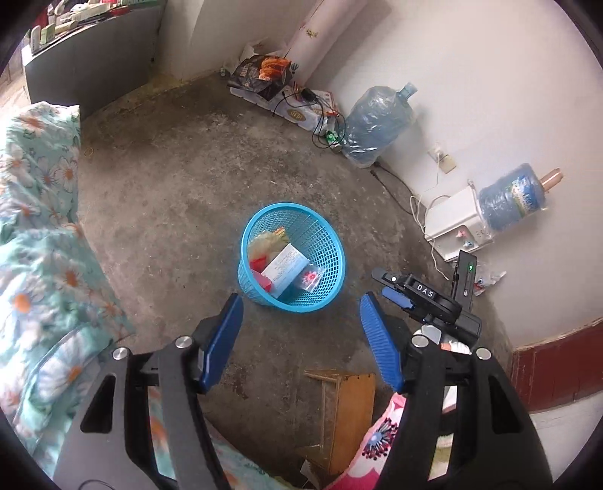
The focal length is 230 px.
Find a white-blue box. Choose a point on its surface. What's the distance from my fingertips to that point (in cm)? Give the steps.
Where the fingertips would meet: at (302, 300), depth: about 13.1 cm
White-blue box: at (285, 266), depth: about 58.3 cm
Forward = object depth - fingertip depth = 58.3 - 13.1 = 45.2 cm
Right of the fingertips: about -4.6 cm
Down from the fingertips: about 3.2 cm
Straight-line distance = sqrt(forward^2 + right^2 + down^2) = sqrt(45.2^2 + (-4.6)^2 + 3.2^2) = 45.5 cm
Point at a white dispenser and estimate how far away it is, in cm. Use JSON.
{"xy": [456, 222], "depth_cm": 102.8}
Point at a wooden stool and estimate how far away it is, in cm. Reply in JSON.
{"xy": [343, 411], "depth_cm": 44.2}
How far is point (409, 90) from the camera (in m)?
0.807
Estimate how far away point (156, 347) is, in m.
0.459
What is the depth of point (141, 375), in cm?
5.7
